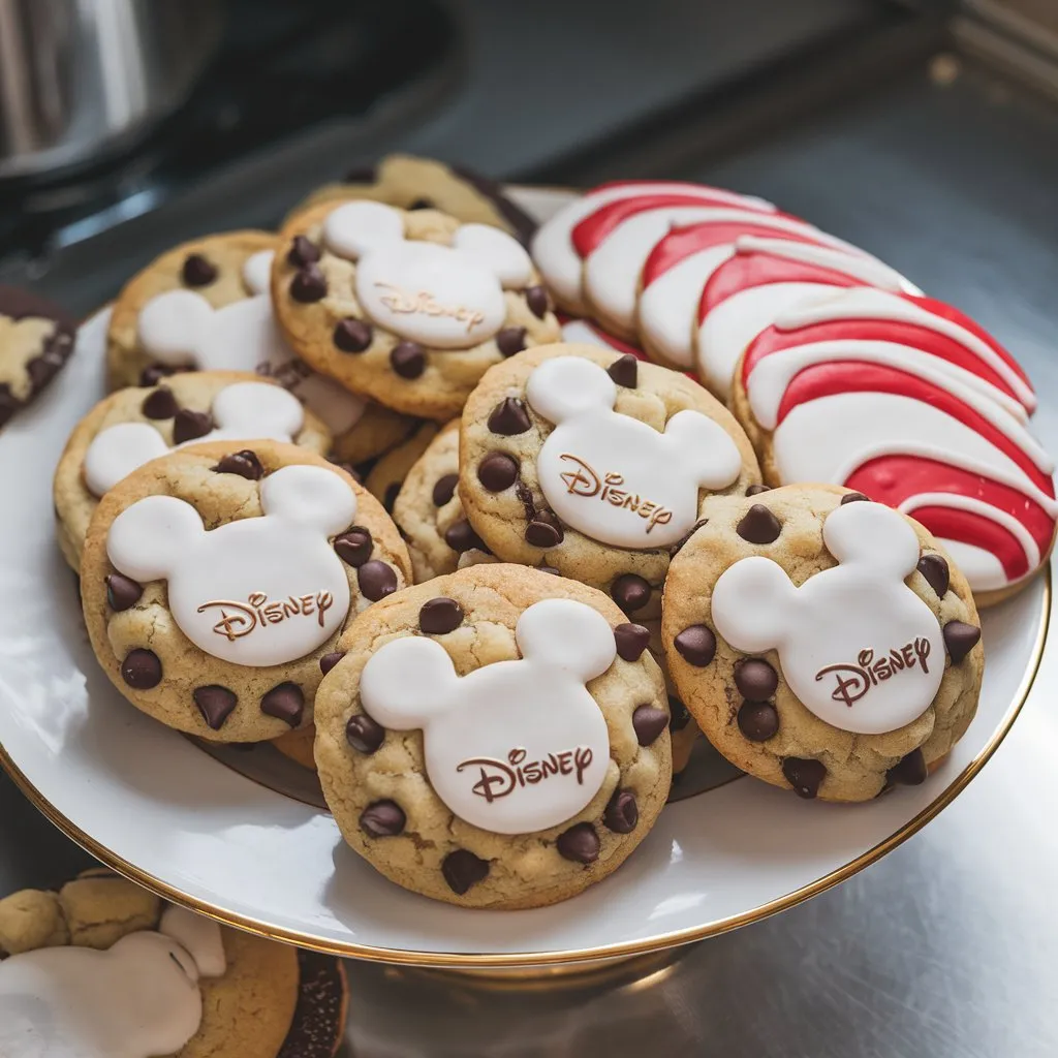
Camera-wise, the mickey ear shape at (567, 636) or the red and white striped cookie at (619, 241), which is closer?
The mickey ear shape is closer.

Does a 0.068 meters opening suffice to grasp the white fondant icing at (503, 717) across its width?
Yes

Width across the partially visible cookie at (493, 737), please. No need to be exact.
It's about 0.07 meters across.

